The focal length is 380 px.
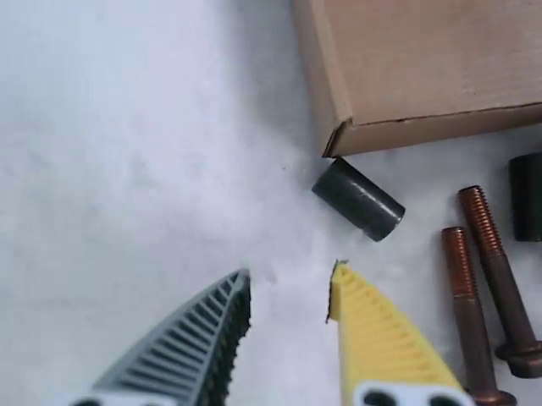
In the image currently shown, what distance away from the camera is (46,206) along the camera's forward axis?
174 millimetres

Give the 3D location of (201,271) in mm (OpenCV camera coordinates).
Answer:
(-31, 31, 168)

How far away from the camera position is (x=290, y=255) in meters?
0.169

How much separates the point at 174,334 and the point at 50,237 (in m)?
0.108

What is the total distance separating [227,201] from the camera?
0.173m

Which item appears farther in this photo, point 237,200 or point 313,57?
point 237,200

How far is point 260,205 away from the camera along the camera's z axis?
17.2 centimetres

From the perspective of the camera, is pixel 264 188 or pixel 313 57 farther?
pixel 264 188

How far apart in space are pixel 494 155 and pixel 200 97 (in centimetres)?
13.8

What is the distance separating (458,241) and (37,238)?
0.184 m

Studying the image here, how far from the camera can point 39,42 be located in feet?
0.610

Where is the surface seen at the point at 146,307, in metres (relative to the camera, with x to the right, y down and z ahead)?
(-0.055, 0.046, 0.167)

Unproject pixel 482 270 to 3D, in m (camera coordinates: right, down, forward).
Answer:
(0.090, 0.029, 0.165)

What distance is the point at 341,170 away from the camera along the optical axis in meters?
0.158

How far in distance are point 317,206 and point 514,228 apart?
85 mm

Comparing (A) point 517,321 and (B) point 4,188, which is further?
(B) point 4,188

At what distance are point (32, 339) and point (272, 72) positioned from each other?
16.0cm

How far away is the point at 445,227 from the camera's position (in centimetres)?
16.8

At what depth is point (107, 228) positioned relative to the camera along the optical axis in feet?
0.565

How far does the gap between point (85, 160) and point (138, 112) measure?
0.033 metres

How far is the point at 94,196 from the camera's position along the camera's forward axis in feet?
0.572
